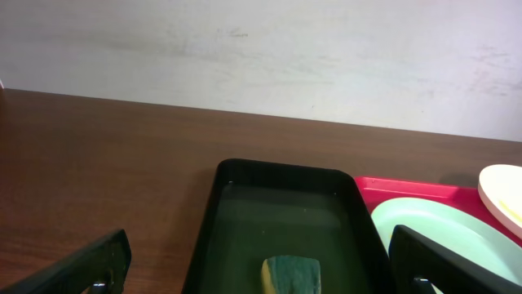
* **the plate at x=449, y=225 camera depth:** 35.3 cm
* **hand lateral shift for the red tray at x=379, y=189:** 18.4 cm to the right
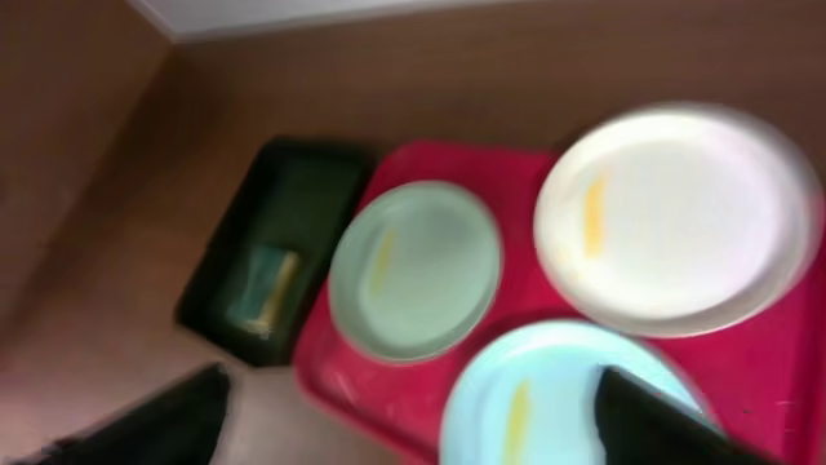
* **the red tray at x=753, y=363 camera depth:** 29.0 cm
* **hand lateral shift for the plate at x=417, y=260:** 0.6 cm to the right
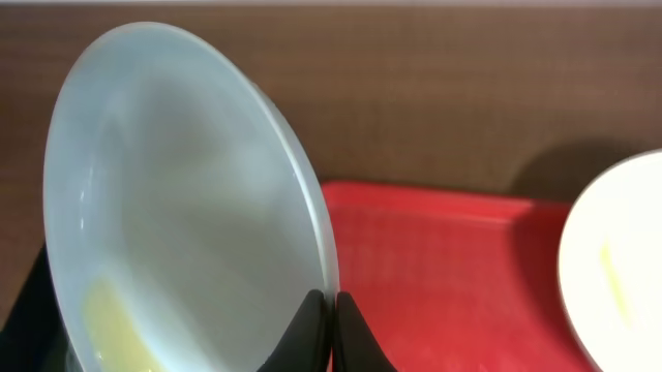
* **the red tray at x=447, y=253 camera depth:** 26.9 cm
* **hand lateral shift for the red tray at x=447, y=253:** 9.5 cm to the right
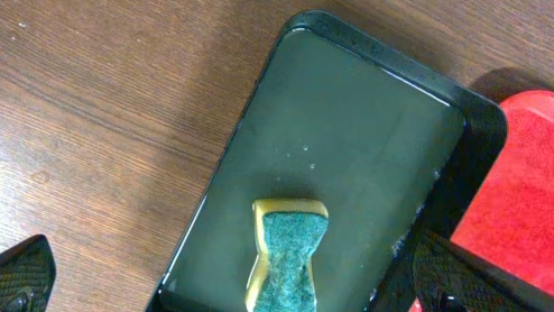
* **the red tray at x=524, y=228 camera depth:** 32.1 cm
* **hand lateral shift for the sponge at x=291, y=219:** 4.2 cm to the right
